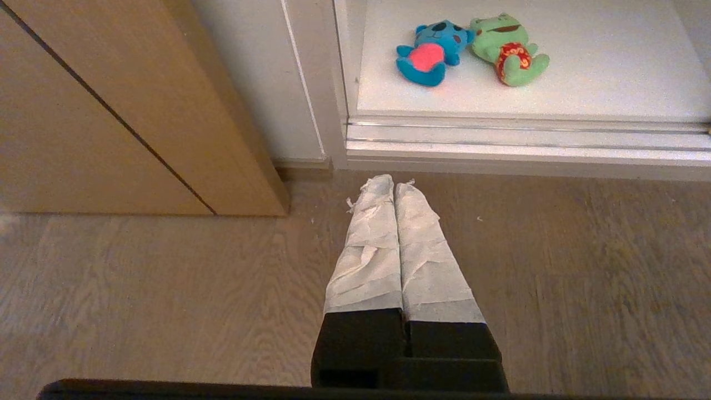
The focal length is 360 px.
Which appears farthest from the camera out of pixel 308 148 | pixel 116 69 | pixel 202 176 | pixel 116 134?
pixel 308 148

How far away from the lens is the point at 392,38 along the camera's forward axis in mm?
923

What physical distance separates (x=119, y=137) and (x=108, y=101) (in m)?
0.084

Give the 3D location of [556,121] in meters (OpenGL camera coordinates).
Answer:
(0.447, 0.188, -0.796)

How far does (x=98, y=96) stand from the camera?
0.455 metres

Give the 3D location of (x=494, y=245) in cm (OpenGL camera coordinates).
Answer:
(29.4, -8.4, -76.1)

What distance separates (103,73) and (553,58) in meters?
0.915

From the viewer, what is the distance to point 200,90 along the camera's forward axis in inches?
17.06

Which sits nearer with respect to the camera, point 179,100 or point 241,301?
point 179,100

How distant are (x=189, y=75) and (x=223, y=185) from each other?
281mm

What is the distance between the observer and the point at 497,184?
32.45 inches

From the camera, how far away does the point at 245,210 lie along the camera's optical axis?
77.5 centimetres

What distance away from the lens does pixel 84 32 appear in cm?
36.5

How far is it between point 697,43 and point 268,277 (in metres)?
1.130

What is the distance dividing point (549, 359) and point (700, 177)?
0.550 meters

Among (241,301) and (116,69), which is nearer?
(116,69)

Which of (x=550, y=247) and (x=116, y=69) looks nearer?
(x=116, y=69)

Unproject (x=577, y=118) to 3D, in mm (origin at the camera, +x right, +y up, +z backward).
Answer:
(495, 195, -794)

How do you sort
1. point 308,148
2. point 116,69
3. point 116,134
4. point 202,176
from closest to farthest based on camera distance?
1. point 116,69
2. point 116,134
3. point 202,176
4. point 308,148

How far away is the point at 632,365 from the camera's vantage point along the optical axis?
2.127 ft

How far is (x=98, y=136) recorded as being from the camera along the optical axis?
20.92 inches

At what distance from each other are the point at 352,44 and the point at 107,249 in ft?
2.342

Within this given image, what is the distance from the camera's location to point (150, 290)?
0.773 meters
